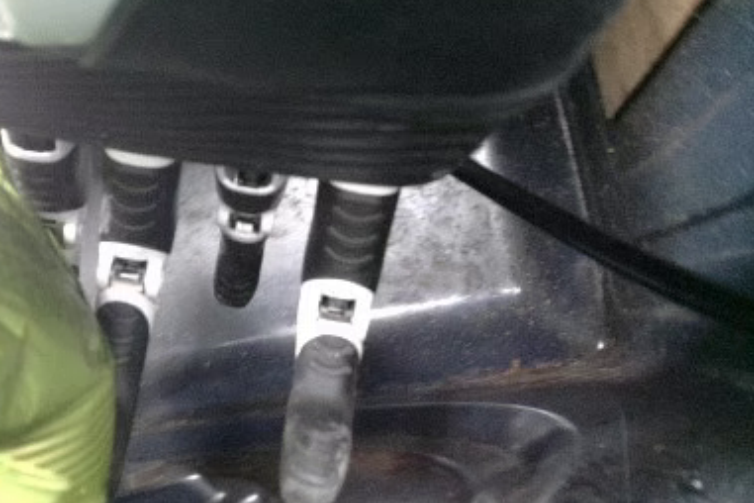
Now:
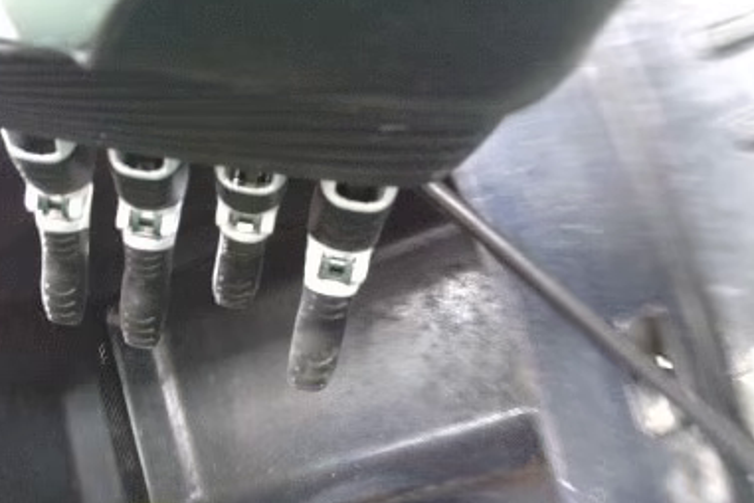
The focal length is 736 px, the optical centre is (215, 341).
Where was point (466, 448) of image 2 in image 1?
[409, 343]
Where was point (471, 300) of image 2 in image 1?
hidden
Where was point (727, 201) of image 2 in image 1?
out of view
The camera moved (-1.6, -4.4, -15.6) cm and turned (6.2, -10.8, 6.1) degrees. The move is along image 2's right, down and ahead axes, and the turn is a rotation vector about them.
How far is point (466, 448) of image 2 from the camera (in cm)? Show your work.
Match in image 1: (409, 343)
Lens distortion: too large to triangulate
Depth by eye ≈ 43.7 cm
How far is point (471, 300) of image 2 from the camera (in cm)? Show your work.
Match in image 1: hidden, so can't triangulate
Depth by eye ≈ 44.1 cm
